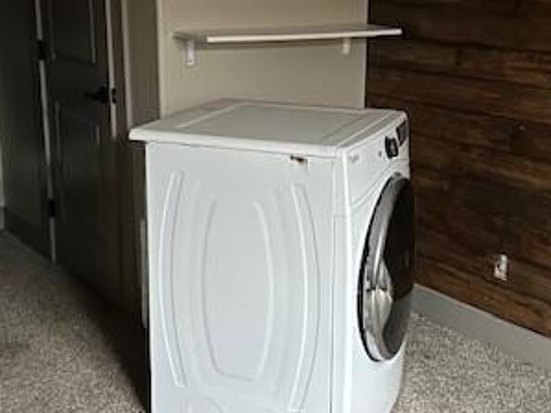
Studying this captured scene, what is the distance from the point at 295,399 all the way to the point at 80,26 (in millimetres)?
1753

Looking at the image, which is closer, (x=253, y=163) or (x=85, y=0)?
(x=253, y=163)

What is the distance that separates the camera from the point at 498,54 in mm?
2899

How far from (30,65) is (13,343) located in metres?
1.33

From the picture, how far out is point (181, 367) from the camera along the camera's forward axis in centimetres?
253

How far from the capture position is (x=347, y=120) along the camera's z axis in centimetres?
246

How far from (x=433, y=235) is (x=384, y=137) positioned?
103 cm

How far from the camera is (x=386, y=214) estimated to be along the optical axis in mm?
2346

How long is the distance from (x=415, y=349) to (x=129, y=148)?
1.28 meters

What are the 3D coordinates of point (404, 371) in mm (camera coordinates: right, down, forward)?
(441, 561, 2955)

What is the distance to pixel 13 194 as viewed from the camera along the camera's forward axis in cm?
435

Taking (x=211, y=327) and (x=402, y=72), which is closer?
(x=211, y=327)

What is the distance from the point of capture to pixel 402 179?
249 cm

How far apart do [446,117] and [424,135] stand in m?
0.14

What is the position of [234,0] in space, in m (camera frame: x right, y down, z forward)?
(-0.14, -0.72, 2.97)

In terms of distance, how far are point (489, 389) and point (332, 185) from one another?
1086mm

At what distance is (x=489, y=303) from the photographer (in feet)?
10.3

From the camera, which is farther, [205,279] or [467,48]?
[467,48]

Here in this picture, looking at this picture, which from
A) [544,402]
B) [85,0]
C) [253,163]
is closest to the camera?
[253,163]

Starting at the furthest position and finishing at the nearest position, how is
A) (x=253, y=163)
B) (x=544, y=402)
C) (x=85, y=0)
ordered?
(x=85, y=0) > (x=544, y=402) > (x=253, y=163)

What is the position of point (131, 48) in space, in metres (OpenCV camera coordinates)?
(-0.50, -0.55, 3.01)

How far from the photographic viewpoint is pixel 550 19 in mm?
2715

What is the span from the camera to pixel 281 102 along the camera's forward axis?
3037mm
